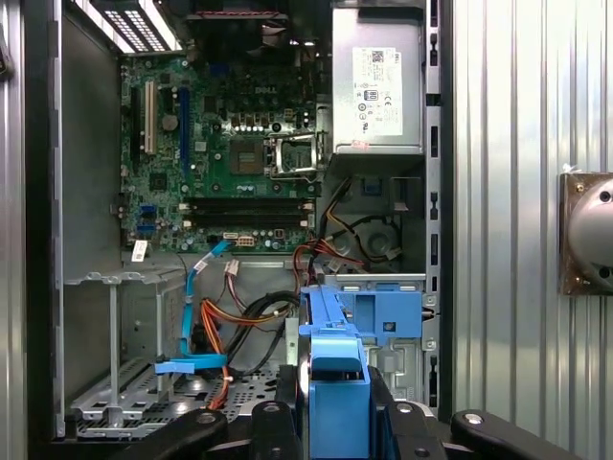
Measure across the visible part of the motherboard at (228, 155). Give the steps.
Actual span: about 24.6 cm
Edge pixels: (121, 153), (318, 158)
Apparent span = sqrt((318 - 121)^2 + (158 - 153)^2) = 197 px
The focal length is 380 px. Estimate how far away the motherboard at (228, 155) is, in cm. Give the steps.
Distance from the camera = focal length * actual span / apparent span = 380 * 24.6 / 197 = 47.5 cm
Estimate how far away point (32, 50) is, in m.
0.312
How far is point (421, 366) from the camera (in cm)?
32.9
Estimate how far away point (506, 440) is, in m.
0.095
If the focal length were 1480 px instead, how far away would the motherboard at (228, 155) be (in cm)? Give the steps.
Distance from the camera = focal length * actual span / apparent span = 1480 * 24.6 / 197 = 184.8 cm
